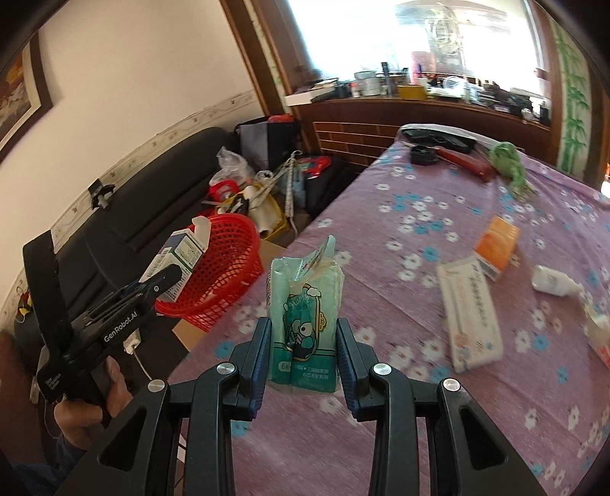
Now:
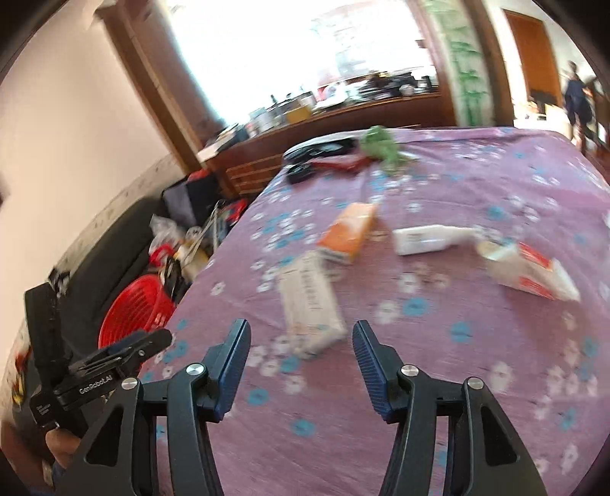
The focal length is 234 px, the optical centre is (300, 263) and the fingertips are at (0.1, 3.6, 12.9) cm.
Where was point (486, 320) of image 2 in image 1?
[576, 370]
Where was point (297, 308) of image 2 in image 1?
[463, 317]
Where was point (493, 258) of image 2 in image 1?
[596, 323]
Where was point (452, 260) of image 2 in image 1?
[564, 308]
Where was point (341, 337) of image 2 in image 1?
[500, 359]
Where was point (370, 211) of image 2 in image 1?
[515, 234]
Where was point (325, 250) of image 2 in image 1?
[479, 258]
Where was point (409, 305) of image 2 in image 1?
[537, 339]
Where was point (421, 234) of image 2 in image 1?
[556, 278]
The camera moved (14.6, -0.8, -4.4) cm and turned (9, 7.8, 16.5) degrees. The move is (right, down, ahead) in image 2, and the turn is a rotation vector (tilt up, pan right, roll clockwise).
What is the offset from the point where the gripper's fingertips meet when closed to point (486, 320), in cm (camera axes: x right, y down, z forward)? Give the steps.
In image 1: (576, 370)
Lens distortion: too large to triangulate
Estimated depth ≈ 16.2 cm
Right of the camera ≈ 17.2 cm
Down from the camera ≈ 5.2 cm
Offset = (right, down, depth) − fingertips = (17.2, 5.2, 16.2) − (0.1, 3.6, 12.9) = (17.1, 1.6, 3.3) cm
Between the fingers? no
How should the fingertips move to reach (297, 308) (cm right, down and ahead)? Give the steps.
In image 1: (463, 317)
Lens distortion: too large to triangulate
Estimated depth ≈ 23.8 cm
Right of the camera = (x − centre x) × depth ÷ focal length = (297 − 300) × 23.8 ÷ 234 = -0.3 cm
Down from the camera = (y − centre y) × depth ÷ focal length = (308 − 263) × 23.8 ÷ 234 = 4.6 cm
Offset = (right, down, depth) − fingertips = (-0.3, 4.6, 23.8) − (0.1, 3.6, 12.9) = (-0.4, 1.0, 10.9) cm
Between the fingers? no
